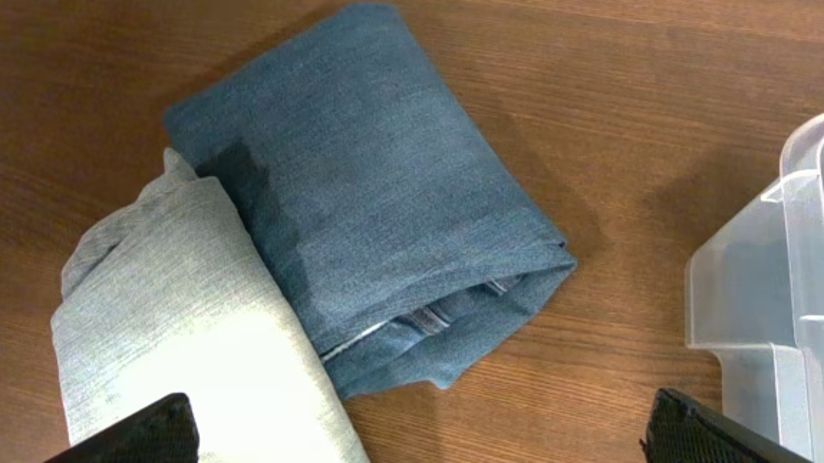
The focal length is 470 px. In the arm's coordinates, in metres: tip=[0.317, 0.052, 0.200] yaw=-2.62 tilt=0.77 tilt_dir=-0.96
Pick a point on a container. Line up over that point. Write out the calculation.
Container: at (818, 217)
Spot straight below the gripper: (454, 405)
Error right in the image: about 0.144 m
Error up in the image: about 0.070 m
Image right, in the arm's axes = (cos(yaw), sin(yaw)) = (cos(-2.62), sin(-2.62)) = (-0.867, -0.498)
Image up, in the arm's axes = (-sin(yaw), cos(yaw)) = (0.498, -0.867)
Move = error right * image right + error up * image up = 0.144 * (-0.867, -0.498) + 0.070 * (0.498, -0.867) = (-0.090, -0.132) m
Target = tip + move = (0.317, 0.052) + (-0.090, -0.132) = (0.227, -0.080) m
Length of the move = sqrt((-0.090)^2 + (-0.132)^2) = 0.160 m
Already lined up (within 0.02 m)? 0.160 >= 0.02, so no
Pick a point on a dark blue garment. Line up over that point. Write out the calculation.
Dark blue garment: at (414, 253)
Spot straight below the gripper: (454, 405)
Error right in the image: about -0.019 m
Error up in the image: about 0.083 m
Image right, in the arm's axes = (cos(yaw), sin(yaw)) = (cos(-2.62), sin(-2.62)) = (-0.867, -0.498)
Image up, in the arm's axes = (-sin(yaw), cos(yaw)) = (0.498, -0.867)
Move = error right * image right + error up * image up = -0.019 * (-0.867, -0.498) + 0.083 * (0.498, -0.867) = (0.058, -0.062) m
Target = tip + move = (0.317, 0.052) + (0.058, -0.062) = (0.375, -0.010) m
Length of the move = sqrt(0.058^2 + (-0.062)^2) = 0.085 m
Already lined up (within 0.02 m)? 0.085 >= 0.02, so no
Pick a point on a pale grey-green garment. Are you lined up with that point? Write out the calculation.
Pale grey-green garment: at (174, 321)
Spot straight below the gripper: (454, 405)
Error right in the image: about -0.148 m
Error up in the image: about 0.042 m
Image right, in the arm's axes = (cos(yaw), sin(yaw)) = (cos(-2.62), sin(-2.62)) = (-0.867, -0.498)
Image up, in the arm's axes = (-sin(yaw), cos(yaw)) = (0.498, -0.867)
Move = error right * image right + error up * image up = -0.148 * (-0.867, -0.498) + 0.042 * (0.498, -0.867) = (0.149, 0.037) m
Target = tip + move = (0.317, 0.052) + (0.149, 0.037) = (0.466, 0.089) m
Length of the move = sqrt(0.149^2 + 0.037^2) = 0.154 m
Lined up (within 0.02 m)? 0.154 >= 0.02, so no
